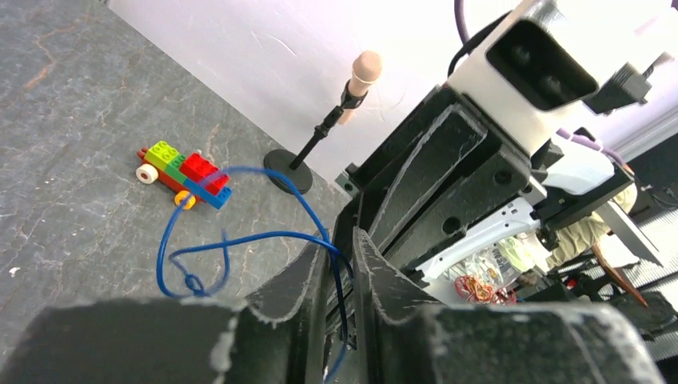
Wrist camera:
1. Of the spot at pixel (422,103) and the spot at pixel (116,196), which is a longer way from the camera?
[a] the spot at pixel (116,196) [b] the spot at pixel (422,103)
[a]
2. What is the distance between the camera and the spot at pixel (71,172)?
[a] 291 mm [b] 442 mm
[b]
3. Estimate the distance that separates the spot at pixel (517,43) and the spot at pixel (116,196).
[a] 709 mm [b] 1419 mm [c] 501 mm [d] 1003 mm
[c]
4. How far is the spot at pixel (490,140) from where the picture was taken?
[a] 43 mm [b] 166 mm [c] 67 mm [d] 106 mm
[b]
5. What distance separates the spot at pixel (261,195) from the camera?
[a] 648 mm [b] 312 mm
[a]
